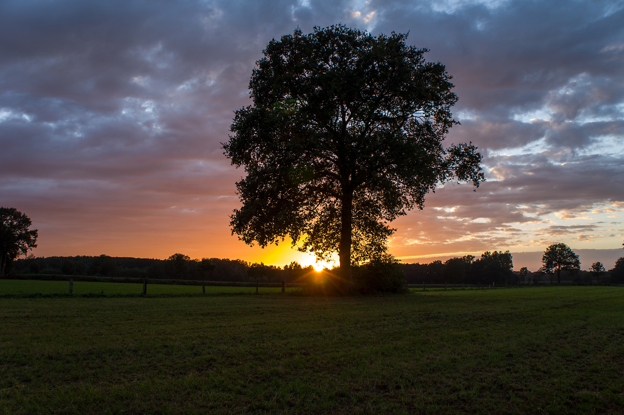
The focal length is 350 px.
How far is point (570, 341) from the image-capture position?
805cm

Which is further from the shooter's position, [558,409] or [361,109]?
[361,109]

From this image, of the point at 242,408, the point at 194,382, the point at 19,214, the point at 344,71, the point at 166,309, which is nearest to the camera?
the point at 242,408

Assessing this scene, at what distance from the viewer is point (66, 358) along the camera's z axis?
20.6 feet

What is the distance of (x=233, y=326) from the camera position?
9.80m

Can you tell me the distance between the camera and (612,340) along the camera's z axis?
8.12m

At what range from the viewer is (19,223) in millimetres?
77438

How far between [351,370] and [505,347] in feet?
12.7

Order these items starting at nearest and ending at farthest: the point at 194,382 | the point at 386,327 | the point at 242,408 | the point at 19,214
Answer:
the point at 242,408 → the point at 194,382 → the point at 386,327 → the point at 19,214

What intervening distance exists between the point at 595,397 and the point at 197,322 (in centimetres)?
935

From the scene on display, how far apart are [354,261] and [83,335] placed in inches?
901

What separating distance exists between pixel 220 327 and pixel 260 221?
580 inches

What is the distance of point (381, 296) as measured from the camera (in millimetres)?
25484

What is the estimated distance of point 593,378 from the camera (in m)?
5.43

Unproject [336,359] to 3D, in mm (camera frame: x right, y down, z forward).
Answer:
(448, 2814, 6410)

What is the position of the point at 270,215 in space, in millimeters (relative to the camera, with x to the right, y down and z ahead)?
(-2852, 546, 24016)

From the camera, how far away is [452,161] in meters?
25.2

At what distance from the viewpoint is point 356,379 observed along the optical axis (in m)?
5.36

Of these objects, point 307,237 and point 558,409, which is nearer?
point 558,409

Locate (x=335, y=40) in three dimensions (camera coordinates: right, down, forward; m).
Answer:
(1.71, -12.00, 24.89)

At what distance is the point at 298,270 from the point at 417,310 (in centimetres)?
5527

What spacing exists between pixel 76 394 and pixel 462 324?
955 centimetres

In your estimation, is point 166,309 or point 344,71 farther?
point 344,71
